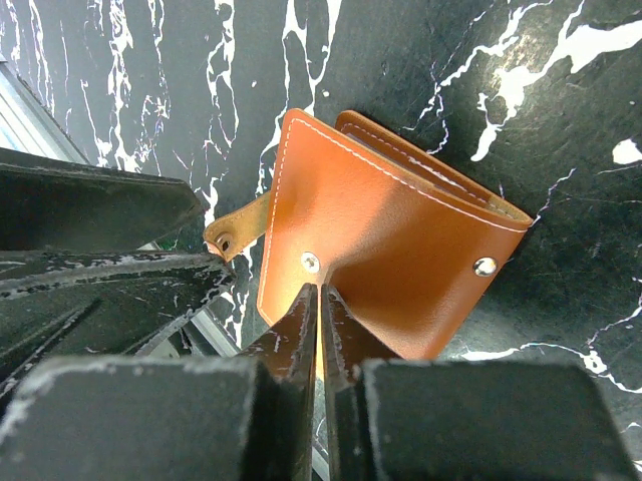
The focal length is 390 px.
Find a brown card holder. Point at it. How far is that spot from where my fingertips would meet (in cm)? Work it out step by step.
Where the fingertips would meet: at (320, 296), depth ≈ 14.9 cm
Brown card holder: at (368, 217), depth ≈ 12.3 cm
Forward = object depth − fingertip depth = 12.3 − 14.9 = -2.6 cm
Right of the fingertips ≈ 1.5 cm
Down from the fingertips ≈ -2.8 cm
Total distance = √(forward² + right² + down²) = √((-2.6)² + 1.5² + (-2.8)²) = 4.1 cm
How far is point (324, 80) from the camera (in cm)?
13.9
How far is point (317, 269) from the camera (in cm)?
14.8
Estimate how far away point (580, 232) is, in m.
0.101
